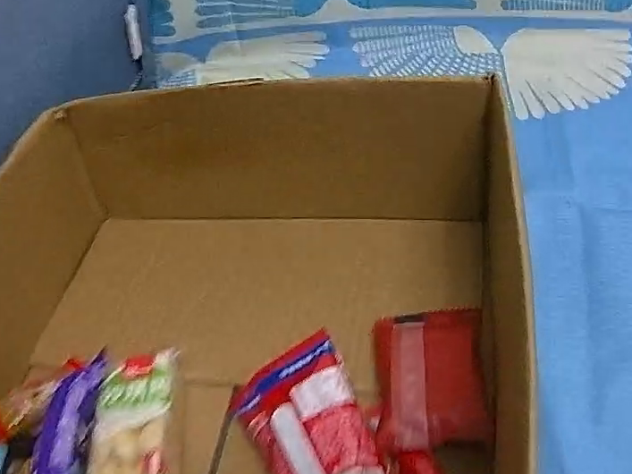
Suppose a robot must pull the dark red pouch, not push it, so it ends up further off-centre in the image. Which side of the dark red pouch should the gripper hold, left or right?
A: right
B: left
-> A
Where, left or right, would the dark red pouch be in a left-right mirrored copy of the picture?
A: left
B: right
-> A
